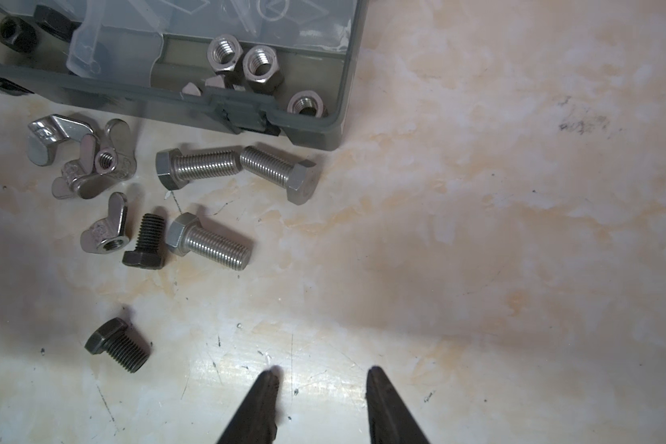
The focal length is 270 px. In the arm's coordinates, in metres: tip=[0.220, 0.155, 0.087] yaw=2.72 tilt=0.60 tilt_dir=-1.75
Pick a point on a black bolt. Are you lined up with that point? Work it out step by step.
Black bolt: at (144, 258)
Going straight down, the gripper lands at: (344, 335)
Error right in the image: about -0.132 m
Error up in the image: about 0.045 m
Image right, in the arm's axes = (cos(yaw), sin(yaw)) = (cos(2.72), sin(2.72)) = (-0.912, 0.409)
Image up, in the arm's axes = (-sin(yaw), cos(yaw)) = (-0.409, -0.912)
Move = error right * image right + error up * image up = -0.132 * (-0.912, 0.409) + 0.045 * (-0.409, -0.912) = (0.102, -0.095) m
Target = tip + move = (0.220, 0.155) + (0.102, -0.095) = (0.322, 0.060) m
Distance to move = sqrt(0.102^2 + (-0.095)^2) = 0.139 m
Lined up (within 0.02 m)? 0.139 >= 0.02, so no
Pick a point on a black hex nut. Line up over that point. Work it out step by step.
Black hex nut: at (16, 32)
Going straight down, the gripper lands at: (344, 335)
Error right in the image: about -0.263 m
Error up in the image: about 0.213 m
Image right, in the arm's axes = (cos(yaw), sin(yaw)) = (cos(2.72), sin(2.72)) = (-0.912, 0.409)
Image up, in the arm's axes = (-sin(yaw), cos(yaw)) = (-0.409, -0.912)
Move = error right * image right + error up * image up = -0.263 * (-0.912, 0.409) + 0.213 * (-0.409, -0.912) = (0.153, -0.302) m
Target = tip + move = (0.220, 0.155) + (0.153, -0.302) = (0.373, -0.147) m
Distance to move = sqrt(0.153^2 + (-0.302)^2) = 0.339 m
Lined up before the move (within 0.02 m)? 0.339 >= 0.02, so no
